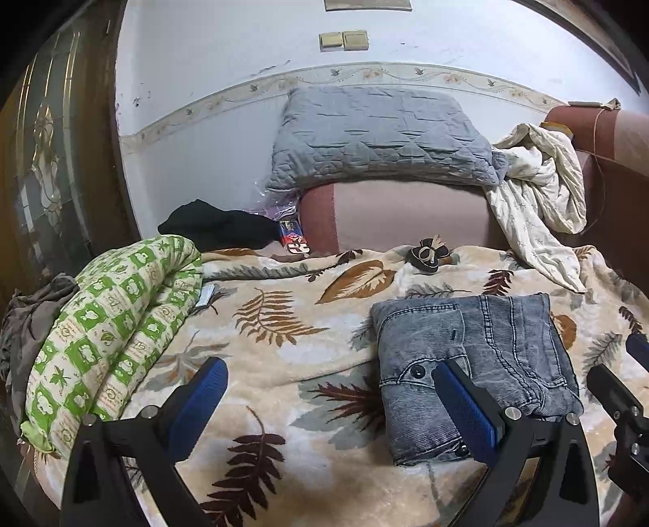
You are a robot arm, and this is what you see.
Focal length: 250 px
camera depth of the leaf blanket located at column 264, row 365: 304 mm
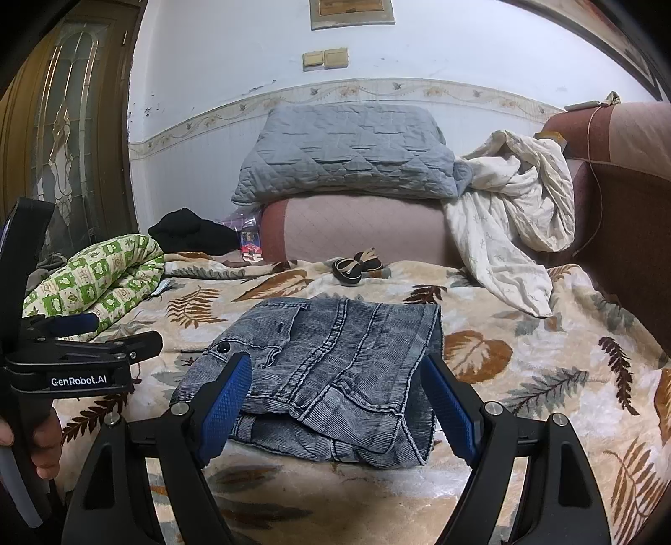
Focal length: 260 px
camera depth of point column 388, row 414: 181 mm
